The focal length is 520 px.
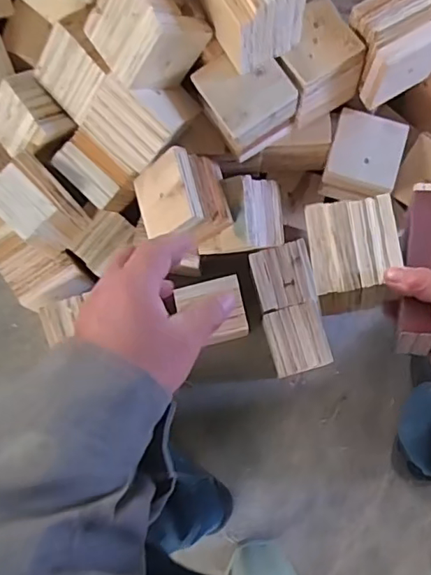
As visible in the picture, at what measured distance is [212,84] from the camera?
0.675 m

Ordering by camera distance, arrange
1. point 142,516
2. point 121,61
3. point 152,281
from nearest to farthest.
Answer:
point 142,516 → point 152,281 → point 121,61

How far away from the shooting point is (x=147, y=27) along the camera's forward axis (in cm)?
60.6

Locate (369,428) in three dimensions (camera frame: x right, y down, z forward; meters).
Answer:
(0.241, 0.221, 0.784)

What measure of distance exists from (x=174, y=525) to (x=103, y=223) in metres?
0.441

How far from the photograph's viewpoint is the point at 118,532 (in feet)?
0.976

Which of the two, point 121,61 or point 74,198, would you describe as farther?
point 74,198

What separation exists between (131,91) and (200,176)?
0.123 metres

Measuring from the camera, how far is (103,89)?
672mm

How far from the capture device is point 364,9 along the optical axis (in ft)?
2.143

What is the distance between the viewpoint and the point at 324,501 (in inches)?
30.02

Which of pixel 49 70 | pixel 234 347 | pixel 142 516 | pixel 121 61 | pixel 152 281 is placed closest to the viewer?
pixel 142 516

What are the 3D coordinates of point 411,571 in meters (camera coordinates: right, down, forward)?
(0.305, 0.440, 0.743)

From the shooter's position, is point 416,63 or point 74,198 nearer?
point 416,63

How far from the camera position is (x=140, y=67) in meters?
0.630

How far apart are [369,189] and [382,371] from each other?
28.3cm

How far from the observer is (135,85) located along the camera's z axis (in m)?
0.643

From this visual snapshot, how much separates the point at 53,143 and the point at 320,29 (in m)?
0.365

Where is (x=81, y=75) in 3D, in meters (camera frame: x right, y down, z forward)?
(-0.162, -0.254, 0.697)

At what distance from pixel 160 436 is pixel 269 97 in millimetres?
458

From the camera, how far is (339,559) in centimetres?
74.5

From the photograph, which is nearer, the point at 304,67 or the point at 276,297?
the point at 304,67

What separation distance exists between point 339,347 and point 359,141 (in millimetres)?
304
